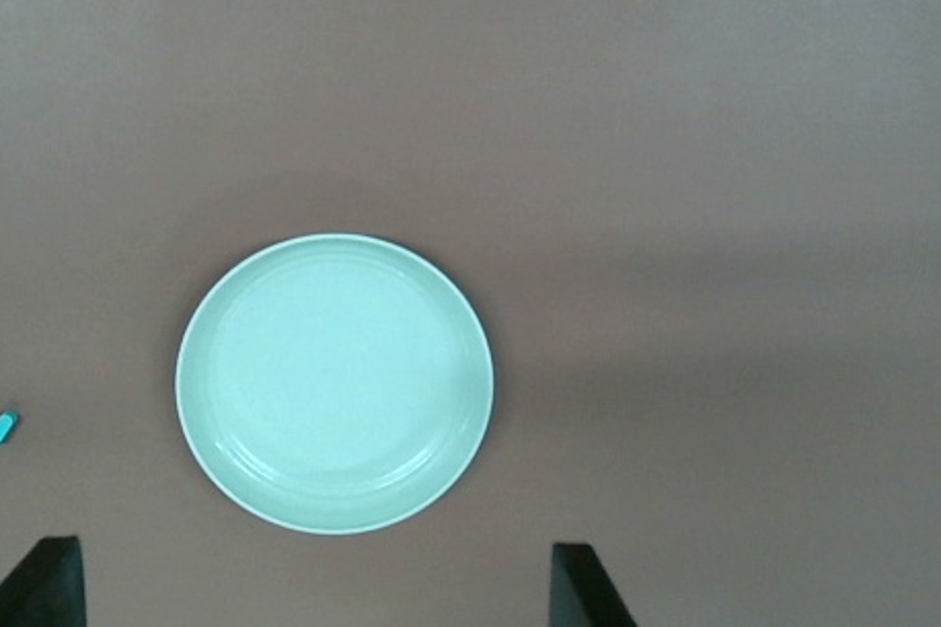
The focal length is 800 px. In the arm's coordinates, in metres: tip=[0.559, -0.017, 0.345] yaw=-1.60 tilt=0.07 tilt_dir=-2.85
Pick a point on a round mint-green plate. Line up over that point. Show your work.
Round mint-green plate: pixel (333, 371)
Spot straight below the gripper: (341, 267)
Gap right in the image ≈ -0.007 m
Gap up in the image ≈ -0.069 m
Image right, in the arm's axes = (cos(yaw), sin(yaw)) = (cos(-1.60), sin(-1.60)) = (-0.029, -1.000)
Image up, in the arm's axes = (-sin(yaw), cos(yaw)) = (1.000, -0.029)
Move = gap right × image right + gap up × image up = -0.007 × (-0.029, -1.000) + (-0.069) × (1.000, -0.029) = (-0.069, 0.009) m
Goal = tip + move = (0.559, -0.017) + (-0.069, 0.009) = (0.490, -0.008) m
Distance to move = √((-0.069)² + 0.009²) = 0.070 m
Lined up before the move (within 0.02 m)? 0.070 ≥ 0.02, so no
